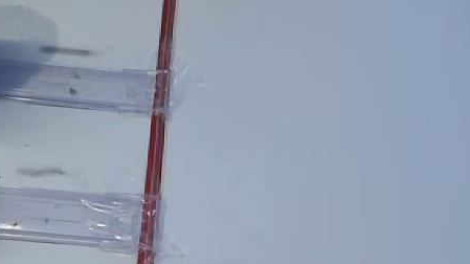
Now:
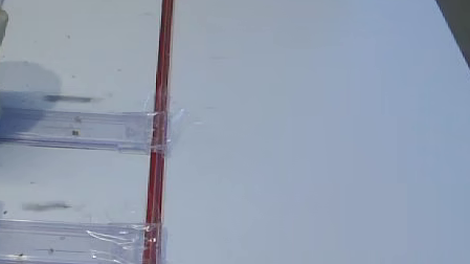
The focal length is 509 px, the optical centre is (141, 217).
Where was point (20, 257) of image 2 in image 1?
[14, 226]
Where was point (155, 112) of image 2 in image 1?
[158, 70]
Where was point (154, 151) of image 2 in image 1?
[155, 114]
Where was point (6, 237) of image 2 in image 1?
[0, 203]
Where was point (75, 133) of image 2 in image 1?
[73, 91]
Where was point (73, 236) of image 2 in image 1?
[69, 204]
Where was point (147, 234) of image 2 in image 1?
[145, 206]
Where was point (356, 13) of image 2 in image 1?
out of view
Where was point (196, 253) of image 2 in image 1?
[195, 226]
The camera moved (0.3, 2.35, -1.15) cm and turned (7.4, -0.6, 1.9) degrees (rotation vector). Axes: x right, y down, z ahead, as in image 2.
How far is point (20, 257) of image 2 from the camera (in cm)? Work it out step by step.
In image 1: (14, 226)
Lens distortion: small
With the camera's turn undone = (14, 226) rotated by (-7.4, 0.6, -1.9) degrees = (20, 296)
Disparity in y = 296 − 257 = 39 px
Pixels from centre = 296 − 217 = 79 px
Depth = (focal length × move down − pixels from centre × move ahead) ÷ disparity = (509 × 2.35 − 79 × (-1.15)) ÷ 39 = (1196.15 − (-90.85)) ÷ 39 = 1287 ÷ 39 = 33.0 cm
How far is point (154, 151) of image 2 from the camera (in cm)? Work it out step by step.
In image 1: (155, 114)
Lens distortion: small
With the camera's turn undone = (155, 114) rotated by (-7.4, 0.6, -1.9) degrees = (158, 181)
Disparity in y = 181 − 151 = 30 px
Pixels from centre = 181 − 217 = -36 px
Depth = (focal length × move down − pixels from centre × move ahead) ÷ disparity = (509 × 2.35 − (-36) × (-1.15)) ÷ 30 = (1196.15 − 41.4) ÷ 30 = 1154.75 ÷ 30 = 38.5 cm
